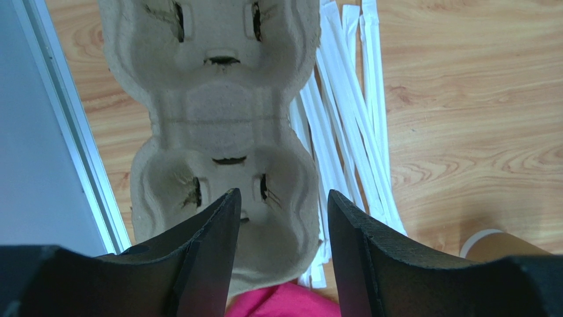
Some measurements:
To line up with the carrier at (218, 112), the gripper must shift left.
Only counting the approach direction, the carrier at (218, 112) is forward of the fingertip plane by 3.4 cm.
